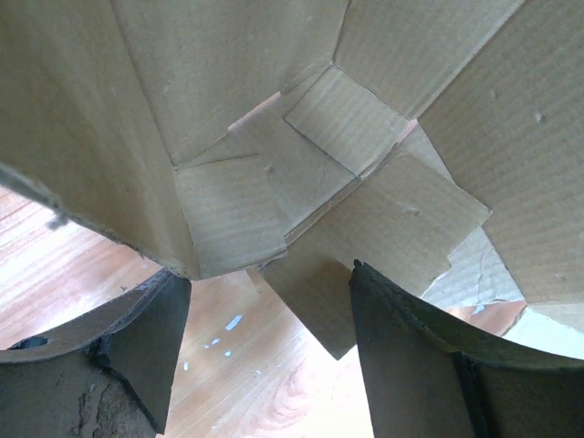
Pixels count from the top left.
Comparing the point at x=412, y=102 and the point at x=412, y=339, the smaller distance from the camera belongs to the point at x=412, y=339.
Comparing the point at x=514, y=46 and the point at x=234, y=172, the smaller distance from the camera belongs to the point at x=514, y=46.
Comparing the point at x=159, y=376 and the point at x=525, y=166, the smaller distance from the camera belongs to the point at x=159, y=376.
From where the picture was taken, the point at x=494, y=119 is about 134mm away.
